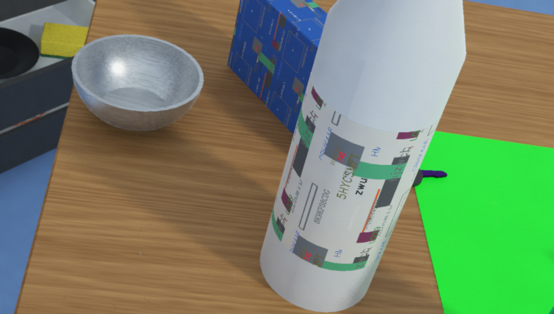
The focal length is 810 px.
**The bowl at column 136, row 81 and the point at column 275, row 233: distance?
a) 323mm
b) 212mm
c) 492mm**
b)

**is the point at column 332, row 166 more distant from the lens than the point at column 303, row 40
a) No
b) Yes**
a)

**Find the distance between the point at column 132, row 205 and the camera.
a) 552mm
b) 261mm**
a)

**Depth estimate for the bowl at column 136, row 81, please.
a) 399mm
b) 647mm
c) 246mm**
b)

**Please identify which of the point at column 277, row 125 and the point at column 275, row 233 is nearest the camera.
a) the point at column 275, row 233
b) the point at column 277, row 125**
a)

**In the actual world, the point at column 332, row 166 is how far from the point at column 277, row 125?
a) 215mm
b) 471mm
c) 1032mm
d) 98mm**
a)

